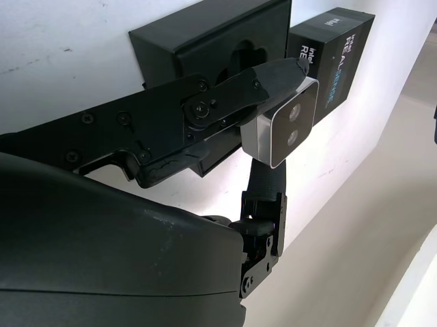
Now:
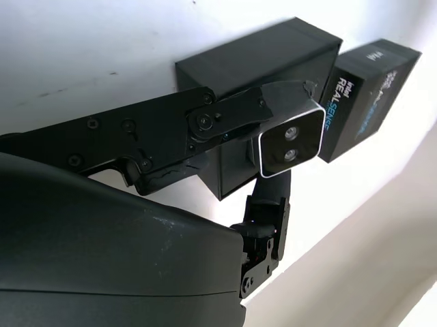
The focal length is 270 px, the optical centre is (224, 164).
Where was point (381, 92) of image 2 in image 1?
[343, 56]
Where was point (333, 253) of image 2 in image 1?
[324, 233]
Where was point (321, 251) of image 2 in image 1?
[313, 232]
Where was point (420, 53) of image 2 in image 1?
[373, 15]
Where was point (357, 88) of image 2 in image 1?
[319, 53]
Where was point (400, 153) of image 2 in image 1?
[373, 126]
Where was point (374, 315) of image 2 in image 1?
[370, 286]
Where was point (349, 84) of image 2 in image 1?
[311, 49]
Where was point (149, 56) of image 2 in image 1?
[103, 30]
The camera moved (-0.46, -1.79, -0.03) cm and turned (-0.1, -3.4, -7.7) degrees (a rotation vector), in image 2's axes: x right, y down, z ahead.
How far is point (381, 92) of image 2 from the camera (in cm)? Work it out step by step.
In image 1: (343, 56)
Lens distortion: small
Without the rotation = (343, 56) rotated by (0.1, 3.4, 7.7) degrees = (377, 71)
Shift in y = 71 - 92 = -21 px
Pixels from centre = 71 - 164 = -93 px
Depth = (focal length * move down - pixels from centre * move ahead) / shift = (270 * (-1.79) - (-93) * (-0.03)) / (-21) = (-483.3 - 2.79) / (-21) = -486.09 / (-21) = 23.1 cm
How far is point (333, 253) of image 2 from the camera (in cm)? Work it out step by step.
In image 1: (324, 233)
Lens distortion: small
Without the rotation = (324, 233) rotated by (0.1, 3.4, 7.7) degrees = (332, 248)
Shift in y = 248 - 253 = -5 px, too small to triangulate
Depth ≈ 87.8 cm
